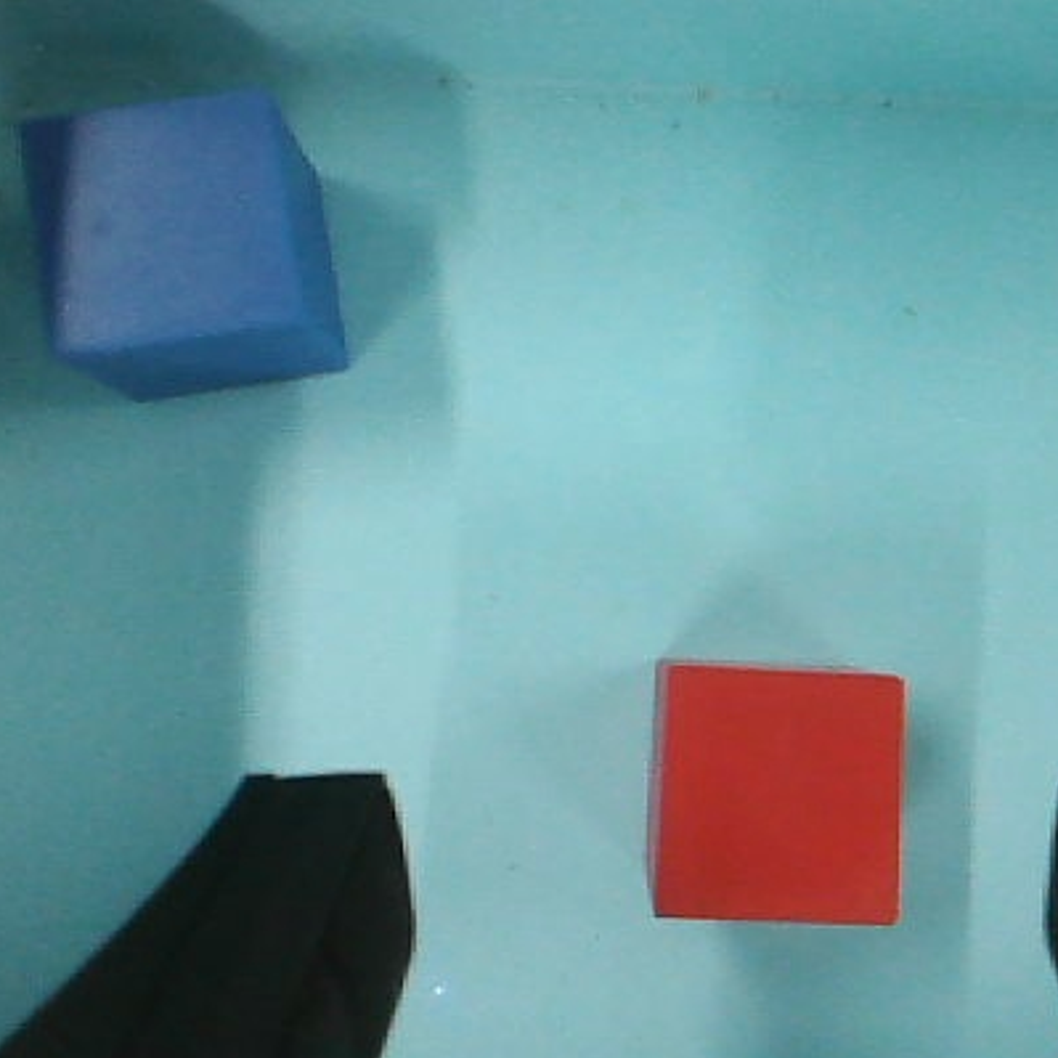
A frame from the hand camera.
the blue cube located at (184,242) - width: 43 mm
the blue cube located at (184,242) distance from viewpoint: 194 mm
